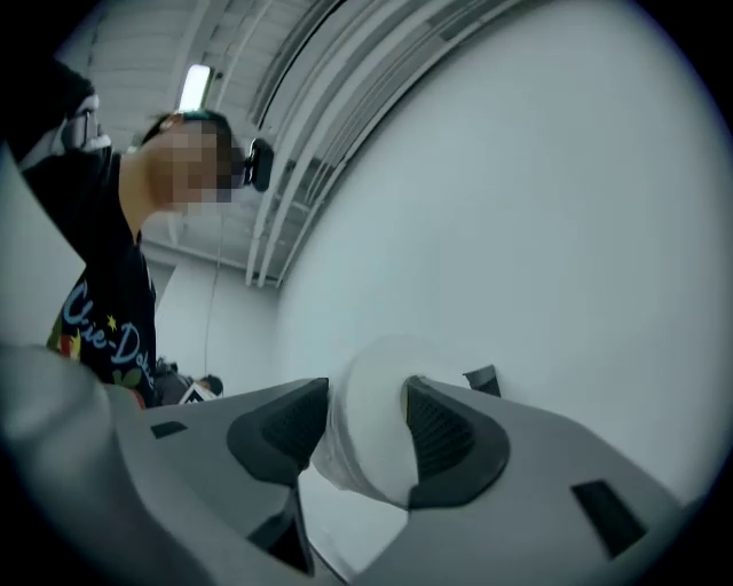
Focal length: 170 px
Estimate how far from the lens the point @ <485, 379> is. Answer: 0.190m
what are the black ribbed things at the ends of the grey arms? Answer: They're the gripper's fingertip pads.
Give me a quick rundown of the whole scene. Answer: A wide fisheye view looks out past two grey gripper jaws with black ribbed tips, with a white rounded object between them. On the left is a person in a black printed top with a device strapped to their head and their face pixelated. Behind are plain pale walls and a ceiling with exposed beams or pipes.
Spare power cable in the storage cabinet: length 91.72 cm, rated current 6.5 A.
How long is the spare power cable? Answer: The spare power cable is 91.72 cm long.
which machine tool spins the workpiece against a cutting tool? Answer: A lathe
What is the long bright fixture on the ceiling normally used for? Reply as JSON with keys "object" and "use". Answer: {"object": "ceiling light", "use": "lighting up the room"}
